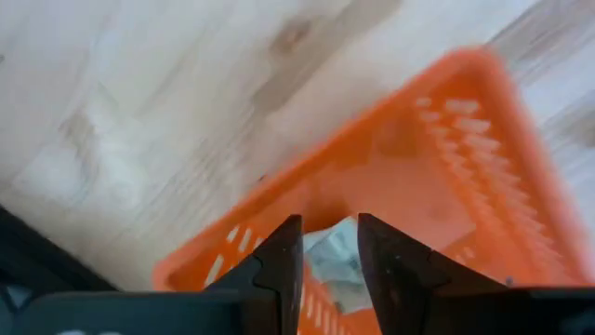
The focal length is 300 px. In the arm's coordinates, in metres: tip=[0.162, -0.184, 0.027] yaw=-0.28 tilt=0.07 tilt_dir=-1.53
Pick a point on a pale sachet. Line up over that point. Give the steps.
Pale sachet: at (330, 259)
Going straight down, the gripper lands at: (320, 183)
Error right in the image ≈ 0.003 m
Error up in the image ≈ -0.026 m
Image right, in the arm's axes = (cos(yaw), sin(yaw)) = (cos(-0.28), sin(-0.28)) = (0.961, -0.276)
Image up, in the arm's axes = (-sin(yaw), cos(yaw)) = (0.276, 0.961)
Move = error right × image right + error up × image up = 0.003 × (0.961, -0.276) + (-0.026) × (0.276, 0.961) = (-0.004, -0.026) m
Goal = tip + move = (0.162, -0.184) + (-0.004, -0.026) = (0.158, -0.210) m
Length of the move = √((-0.004)² + (-0.026)²) = 0.026 m
Lined up already (within 0.02 m)? 0.026 ≥ 0.02, so no
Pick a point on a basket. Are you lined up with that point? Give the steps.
Basket: at (447, 140)
Going straight down, the gripper lands at: (320, 183)
Error right in the image ≈ 0.056 m
Error up in the image ≈ 0.020 m
Image right, in the arm's axes = (cos(yaw), sin(yaw)) = (cos(-0.28), sin(-0.28)) = (0.961, -0.276)
Image up, in the arm's axes = (-sin(yaw), cos(yaw)) = (0.276, 0.961)
Move = error right × image right + error up × image up = 0.056 × (0.961, -0.276) + 0.020 × (0.276, 0.961) = (0.059, 0.004) m
Goal = tip + move = (0.162, -0.184) + (0.059, 0.004) = (0.221, -0.180) m
Length of the move = √(0.059² + 0.004²) = 0.059 m
Lined up (within 0.02 m)? 0.059 ≥ 0.02, so no
